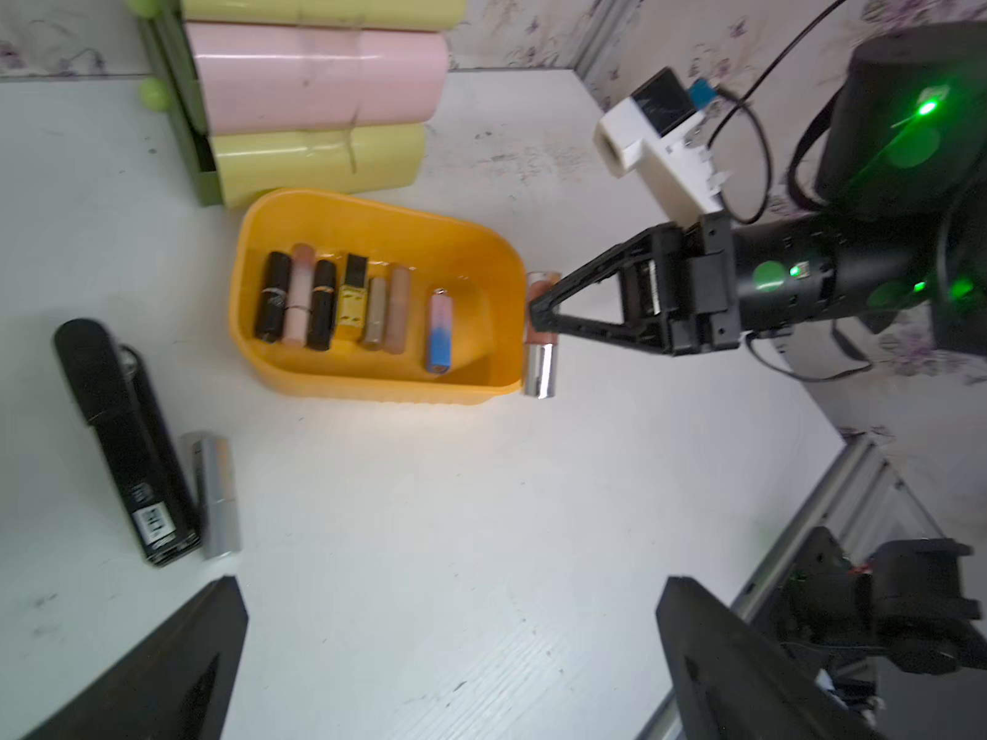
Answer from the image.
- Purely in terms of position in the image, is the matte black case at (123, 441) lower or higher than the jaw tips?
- higher
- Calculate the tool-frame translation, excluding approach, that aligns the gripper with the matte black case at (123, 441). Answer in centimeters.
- left: 20.4 centimeters and down: 6.3 centimeters
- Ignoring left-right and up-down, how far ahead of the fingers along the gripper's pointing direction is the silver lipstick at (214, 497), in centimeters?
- 14.7 centimeters
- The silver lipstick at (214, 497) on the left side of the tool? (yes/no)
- yes
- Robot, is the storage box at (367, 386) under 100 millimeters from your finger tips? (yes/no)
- no
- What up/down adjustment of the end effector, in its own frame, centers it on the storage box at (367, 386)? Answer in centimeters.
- down: 6.1 centimeters
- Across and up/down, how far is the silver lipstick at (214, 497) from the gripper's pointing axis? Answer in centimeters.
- left: 16.6 centimeters and down: 11.0 centimeters
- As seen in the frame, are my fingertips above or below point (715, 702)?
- above
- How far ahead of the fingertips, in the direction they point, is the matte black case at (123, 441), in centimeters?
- 14.0 centimeters
